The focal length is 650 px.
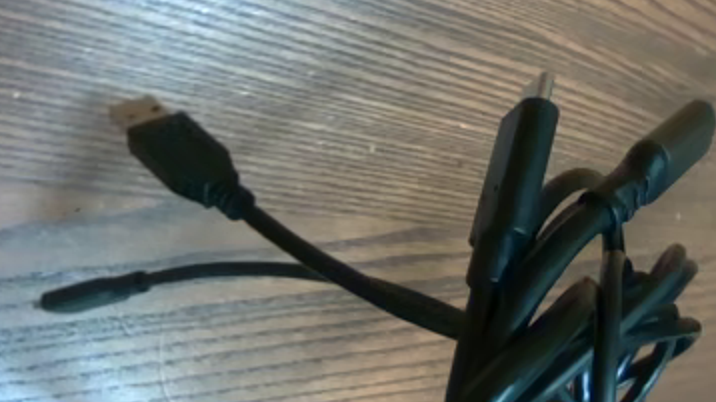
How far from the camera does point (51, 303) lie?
0.235 m

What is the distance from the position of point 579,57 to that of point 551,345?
0.230 metres

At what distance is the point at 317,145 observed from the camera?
0.843 feet

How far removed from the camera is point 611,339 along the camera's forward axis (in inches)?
3.94

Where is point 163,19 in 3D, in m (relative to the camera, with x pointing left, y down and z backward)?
(0.062, -0.059, -0.227)

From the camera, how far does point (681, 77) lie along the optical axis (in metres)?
0.322

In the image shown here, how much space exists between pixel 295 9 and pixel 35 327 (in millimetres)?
141

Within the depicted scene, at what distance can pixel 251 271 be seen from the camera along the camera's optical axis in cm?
25.9

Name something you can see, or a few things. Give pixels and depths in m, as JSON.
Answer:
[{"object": "flat plug", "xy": [169, 137], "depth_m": 0.226}]

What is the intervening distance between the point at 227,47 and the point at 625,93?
0.191 m

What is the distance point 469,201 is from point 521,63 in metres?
0.065

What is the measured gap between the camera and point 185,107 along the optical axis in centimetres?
23.6

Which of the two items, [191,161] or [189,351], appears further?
[189,351]

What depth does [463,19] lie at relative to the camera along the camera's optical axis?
10.52 inches

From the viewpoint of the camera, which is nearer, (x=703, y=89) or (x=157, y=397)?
(x=157, y=397)

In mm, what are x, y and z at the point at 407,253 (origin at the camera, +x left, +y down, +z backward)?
(-22, 23, -285)

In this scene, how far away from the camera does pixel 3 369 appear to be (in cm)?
23.4

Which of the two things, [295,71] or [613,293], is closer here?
[613,293]
